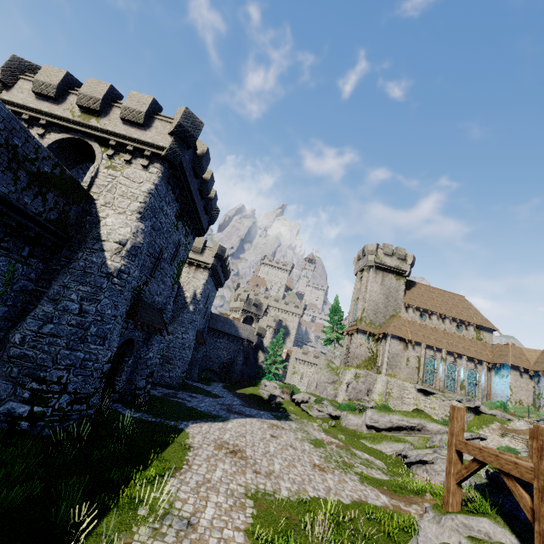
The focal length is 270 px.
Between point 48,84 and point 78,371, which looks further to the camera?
point 48,84

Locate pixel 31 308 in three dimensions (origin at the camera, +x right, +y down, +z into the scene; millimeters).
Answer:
(-10966, 1689, 12422)

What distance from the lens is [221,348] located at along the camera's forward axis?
4881cm

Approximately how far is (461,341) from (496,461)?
39.1 m

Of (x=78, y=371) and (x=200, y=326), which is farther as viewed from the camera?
(x=200, y=326)

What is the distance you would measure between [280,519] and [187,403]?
16.7 m

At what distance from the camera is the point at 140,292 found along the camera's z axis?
55.0 ft

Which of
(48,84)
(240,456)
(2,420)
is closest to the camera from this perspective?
(2,420)

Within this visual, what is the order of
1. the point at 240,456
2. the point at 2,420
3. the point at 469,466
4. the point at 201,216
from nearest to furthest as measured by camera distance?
the point at 469,466 → the point at 2,420 → the point at 240,456 → the point at 201,216

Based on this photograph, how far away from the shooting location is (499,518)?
26.0 feet

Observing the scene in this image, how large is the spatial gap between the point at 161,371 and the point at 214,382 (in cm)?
1463

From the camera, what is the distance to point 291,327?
76000 mm

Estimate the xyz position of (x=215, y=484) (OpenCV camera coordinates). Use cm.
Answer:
(-207, 781, 998)

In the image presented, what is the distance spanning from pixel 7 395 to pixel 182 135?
14.4 m

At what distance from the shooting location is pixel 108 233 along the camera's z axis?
43.7 ft

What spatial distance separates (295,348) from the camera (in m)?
68.0

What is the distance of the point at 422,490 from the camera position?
16.0 meters

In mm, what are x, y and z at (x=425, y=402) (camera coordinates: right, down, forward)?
(19354, 16459, 34312)

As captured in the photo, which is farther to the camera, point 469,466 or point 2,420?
point 2,420

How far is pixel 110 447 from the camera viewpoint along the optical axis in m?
11.2

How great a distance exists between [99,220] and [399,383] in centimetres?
3813

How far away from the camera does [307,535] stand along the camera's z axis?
8.50 m

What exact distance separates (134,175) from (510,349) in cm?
4833
